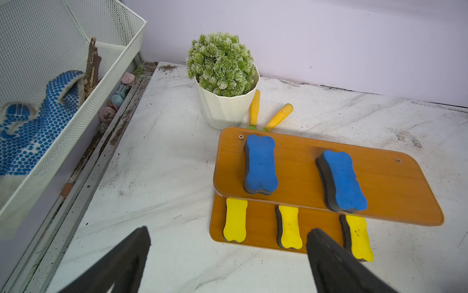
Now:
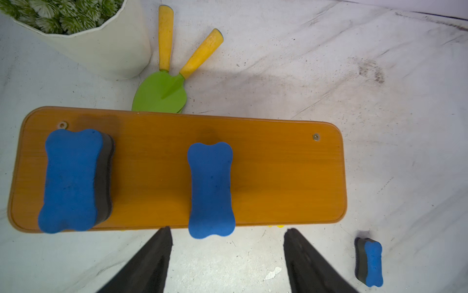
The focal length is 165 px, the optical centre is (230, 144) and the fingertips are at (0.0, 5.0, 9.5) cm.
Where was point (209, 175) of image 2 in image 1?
[340, 168]
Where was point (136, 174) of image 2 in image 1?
[285, 168]
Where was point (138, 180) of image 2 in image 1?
[287, 172]
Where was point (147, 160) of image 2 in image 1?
[290, 161]
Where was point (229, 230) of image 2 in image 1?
[364, 206]
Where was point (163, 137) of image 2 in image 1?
[297, 149]
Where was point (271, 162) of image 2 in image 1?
[372, 174]
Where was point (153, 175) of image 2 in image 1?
[295, 171]
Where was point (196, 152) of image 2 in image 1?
[329, 155]
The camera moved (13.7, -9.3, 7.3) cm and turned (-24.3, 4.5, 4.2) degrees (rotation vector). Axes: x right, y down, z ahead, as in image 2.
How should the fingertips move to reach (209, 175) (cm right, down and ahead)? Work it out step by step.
Same point in image 1: (340, 168)
Lens distortion: small
Without the rotation = (340, 168) rotated by (24.3, -4.5, -4.2) degrees = (325, 89)
Disparity in x = 325 - 209 = 116 px
Pixels from centre = 325 - 230 = 95 px
Depth = (focal length · move right - pixels from centre · move ahead) / disparity = (165 · 13.7 - 95 · 7.3) / 116 = (2260.5 - 693.5) / 116 = 1567 / 116 = 13.5 cm
Right of the camera = (x - centre x) · depth / focal length = (209 - 230) · 13.5 / 165 = -1.7 cm
Down from the camera = (y - centre y) · depth / focal length = (175 - 144) · 13.5 / 165 = 2.5 cm
Offset = (right, down, depth) - fingertips = (-1.7, 2.5, 13.5) - (0.0, 5.0, 9.5) = (-1.7, -2.5, 4.0) cm
Between the fingers? no
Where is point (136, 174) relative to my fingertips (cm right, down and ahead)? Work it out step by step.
Same point in image 1: (285, 168)
Lens distortion: small
Without the rotation = (285, 168) rotated by (24.3, -4.5, -4.2) degrees = (271, 93)
Disparity in x = 271 - 136 = 135 px
Pixels from centre = 271 - 230 = 41 px
Depth = (focal length · move right - pixels from centre · move ahead) / disparity = (165 · 13.7 - 41 · 7.3) / 135 = (2260.5 - 299.3) / 135 = 1961.2 / 135 = 14.5 cm
Right of the camera = (x - centre x) · depth / focal length = (136 - 230) · 14.5 / 165 = -8.3 cm
Down from the camera = (y - centre y) · depth / focal length = (174 - 144) · 14.5 / 165 = 2.6 cm
Offset = (right, down, depth) - fingertips = (-8.3, 2.6, 14.5) - (0.0, 5.0, 9.5) = (-8.3, -2.4, 5.0) cm
Between the fingers? no
